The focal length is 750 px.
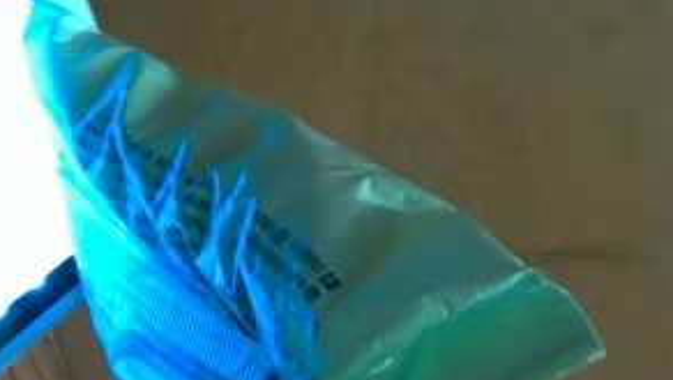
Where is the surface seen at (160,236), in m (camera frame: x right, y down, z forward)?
(-0.024, 0.006, 0.103)

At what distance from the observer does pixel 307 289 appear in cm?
8.3

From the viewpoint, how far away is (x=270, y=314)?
3.36 inches

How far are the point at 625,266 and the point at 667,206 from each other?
0.86 inches

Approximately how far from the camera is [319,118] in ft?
0.71

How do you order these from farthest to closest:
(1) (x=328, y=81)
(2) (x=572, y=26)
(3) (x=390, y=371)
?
(1) (x=328, y=81) → (2) (x=572, y=26) → (3) (x=390, y=371)

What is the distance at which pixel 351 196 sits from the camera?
0.09m

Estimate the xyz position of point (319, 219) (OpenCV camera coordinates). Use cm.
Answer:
(-0.2, 0.3, 8.9)

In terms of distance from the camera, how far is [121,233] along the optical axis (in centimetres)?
11.0

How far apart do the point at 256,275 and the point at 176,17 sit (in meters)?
0.14

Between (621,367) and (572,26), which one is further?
(621,367)

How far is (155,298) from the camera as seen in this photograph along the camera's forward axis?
4.26 inches

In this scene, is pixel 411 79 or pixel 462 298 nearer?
pixel 462 298

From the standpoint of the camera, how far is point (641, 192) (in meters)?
0.20

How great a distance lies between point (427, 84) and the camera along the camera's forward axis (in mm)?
204

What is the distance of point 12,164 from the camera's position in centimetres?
14.2

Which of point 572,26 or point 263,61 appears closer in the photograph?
point 572,26

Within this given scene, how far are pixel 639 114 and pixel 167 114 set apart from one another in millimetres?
133

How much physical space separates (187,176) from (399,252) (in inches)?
1.24

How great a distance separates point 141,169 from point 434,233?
42 millimetres

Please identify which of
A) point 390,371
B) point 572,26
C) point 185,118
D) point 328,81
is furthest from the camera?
point 328,81

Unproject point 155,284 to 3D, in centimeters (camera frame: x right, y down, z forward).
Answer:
(-2.6, 1.3, 10.7)

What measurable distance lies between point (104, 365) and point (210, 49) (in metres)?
0.14
